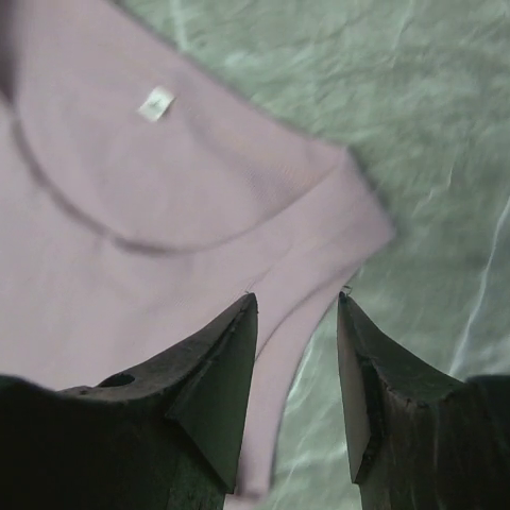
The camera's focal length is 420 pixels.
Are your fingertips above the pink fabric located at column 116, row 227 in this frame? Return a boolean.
False.
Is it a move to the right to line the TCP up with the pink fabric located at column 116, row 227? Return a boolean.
False
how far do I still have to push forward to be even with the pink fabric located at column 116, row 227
8.6 cm.
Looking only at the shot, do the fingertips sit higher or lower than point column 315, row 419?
Higher.
